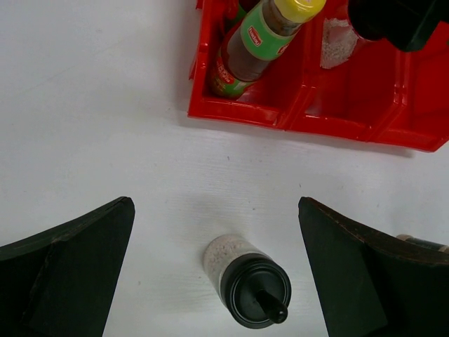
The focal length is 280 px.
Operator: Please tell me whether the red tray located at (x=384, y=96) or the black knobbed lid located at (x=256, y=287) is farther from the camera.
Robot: the red tray
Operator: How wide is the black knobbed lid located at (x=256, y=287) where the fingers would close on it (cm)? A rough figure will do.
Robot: 6 cm
